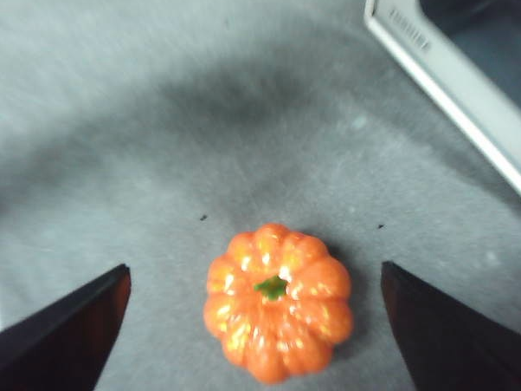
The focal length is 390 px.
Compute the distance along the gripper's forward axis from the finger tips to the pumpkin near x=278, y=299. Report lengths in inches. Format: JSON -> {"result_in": 2.5}
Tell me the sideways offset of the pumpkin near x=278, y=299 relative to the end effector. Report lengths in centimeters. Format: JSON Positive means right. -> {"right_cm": 1.1}
